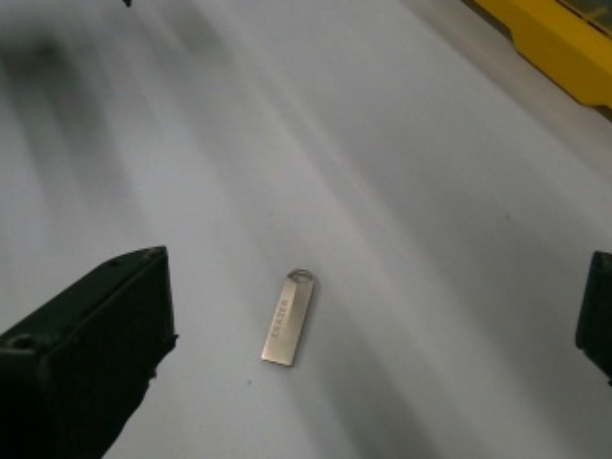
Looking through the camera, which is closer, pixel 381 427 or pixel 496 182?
pixel 381 427

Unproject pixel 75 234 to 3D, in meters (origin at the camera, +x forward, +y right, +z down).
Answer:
(0.206, -0.110, 0.002)

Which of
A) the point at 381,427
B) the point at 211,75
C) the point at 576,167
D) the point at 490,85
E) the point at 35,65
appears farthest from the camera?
the point at 35,65

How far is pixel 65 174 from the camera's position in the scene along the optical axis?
225mm

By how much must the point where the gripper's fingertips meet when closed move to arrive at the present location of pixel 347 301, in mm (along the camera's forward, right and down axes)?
(59, 1, 23)

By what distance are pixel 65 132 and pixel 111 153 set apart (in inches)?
1.42

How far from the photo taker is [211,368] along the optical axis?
0.166 m

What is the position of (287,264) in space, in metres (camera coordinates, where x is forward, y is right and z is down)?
(0.182, -0.008, 0.015)

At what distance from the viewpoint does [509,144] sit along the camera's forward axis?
194 millimetres

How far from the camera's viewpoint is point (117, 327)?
7.0 centimetres

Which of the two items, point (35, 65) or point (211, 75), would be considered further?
point (35, 65)

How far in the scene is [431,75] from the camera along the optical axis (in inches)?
8.72

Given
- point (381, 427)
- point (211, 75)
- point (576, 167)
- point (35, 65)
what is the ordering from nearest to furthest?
point (381, 427)
point (576, 167)
point (211, 75)
point (35, 65)

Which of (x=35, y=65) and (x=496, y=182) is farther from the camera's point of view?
(x=35, y=65)

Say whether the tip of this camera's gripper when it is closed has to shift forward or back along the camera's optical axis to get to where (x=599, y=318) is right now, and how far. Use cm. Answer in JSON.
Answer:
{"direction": "back", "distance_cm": 3.2}

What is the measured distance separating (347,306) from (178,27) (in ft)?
0.703

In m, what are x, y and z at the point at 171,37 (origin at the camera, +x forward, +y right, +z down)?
(0.267, -0.085, -0.122)

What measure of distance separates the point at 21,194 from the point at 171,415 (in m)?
0.145

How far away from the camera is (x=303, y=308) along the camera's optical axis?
171 mm

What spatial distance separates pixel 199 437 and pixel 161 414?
18 mm

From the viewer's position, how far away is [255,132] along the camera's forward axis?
0.722 feet

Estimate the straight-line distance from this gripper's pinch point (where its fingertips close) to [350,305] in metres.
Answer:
0.063

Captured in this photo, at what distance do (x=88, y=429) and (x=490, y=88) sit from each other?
8.74 inches

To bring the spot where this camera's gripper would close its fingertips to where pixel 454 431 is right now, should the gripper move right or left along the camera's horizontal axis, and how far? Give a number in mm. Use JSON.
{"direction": "right", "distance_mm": 36}

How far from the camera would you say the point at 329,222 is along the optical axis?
189mm

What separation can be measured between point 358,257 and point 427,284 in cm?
3.1

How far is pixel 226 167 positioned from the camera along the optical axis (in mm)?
212
